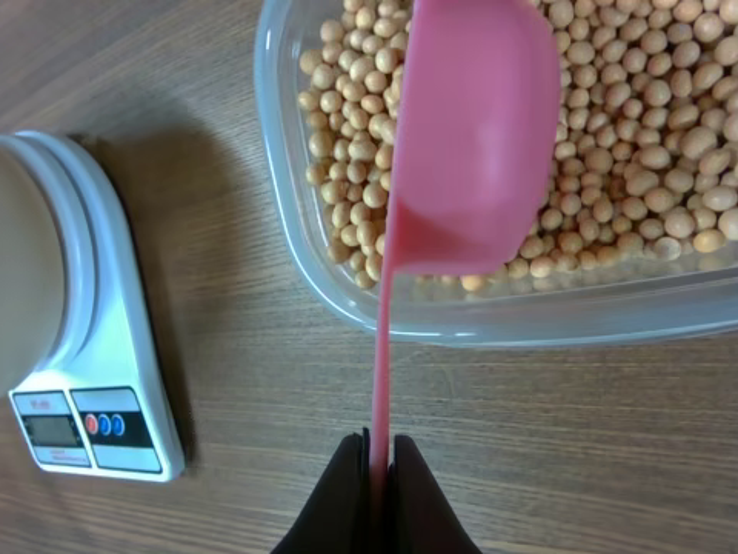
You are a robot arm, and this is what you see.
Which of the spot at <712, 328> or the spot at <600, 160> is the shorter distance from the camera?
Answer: The spot at <712, 328>
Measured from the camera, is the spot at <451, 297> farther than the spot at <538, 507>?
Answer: No
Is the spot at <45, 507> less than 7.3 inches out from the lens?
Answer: No
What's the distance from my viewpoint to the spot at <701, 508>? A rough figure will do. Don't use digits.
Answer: Seven inches
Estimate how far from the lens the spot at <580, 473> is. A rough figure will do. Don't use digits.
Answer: Seven inches
